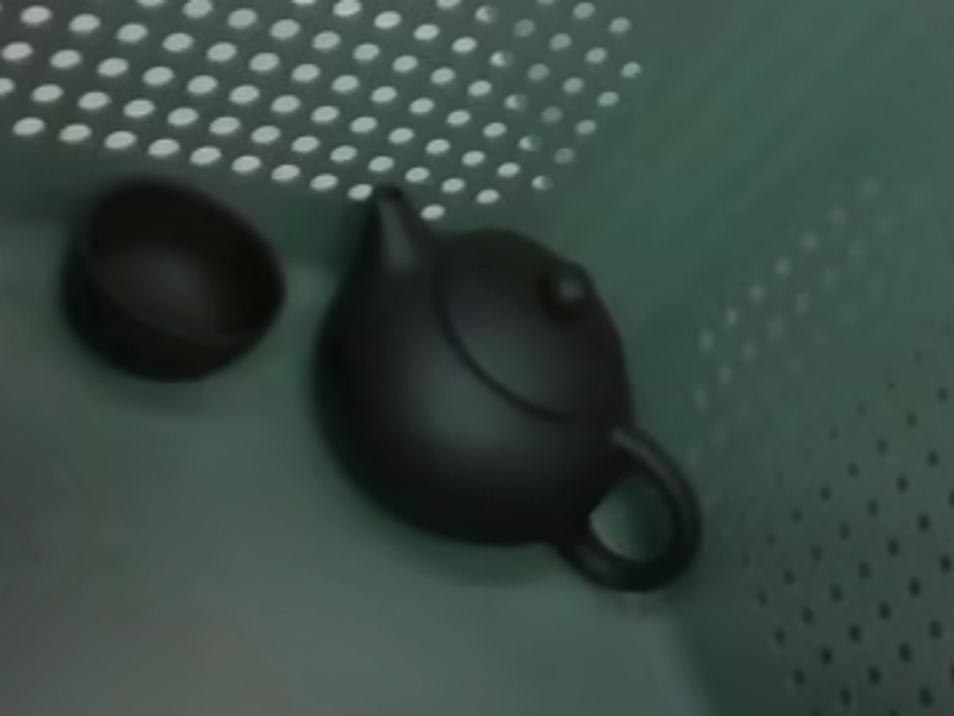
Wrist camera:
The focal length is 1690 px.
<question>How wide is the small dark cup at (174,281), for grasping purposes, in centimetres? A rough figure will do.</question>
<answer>Looks like 4cm.</answer>
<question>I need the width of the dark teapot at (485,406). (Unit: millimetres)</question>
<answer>About 85mm across.</answer>
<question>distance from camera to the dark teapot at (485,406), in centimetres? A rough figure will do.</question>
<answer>36cm.</answer>
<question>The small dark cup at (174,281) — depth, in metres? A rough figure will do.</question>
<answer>About 0.37m from the camera.</answer>
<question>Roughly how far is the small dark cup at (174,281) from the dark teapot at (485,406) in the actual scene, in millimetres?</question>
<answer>Roughly 72mm in a straight line.</answer>
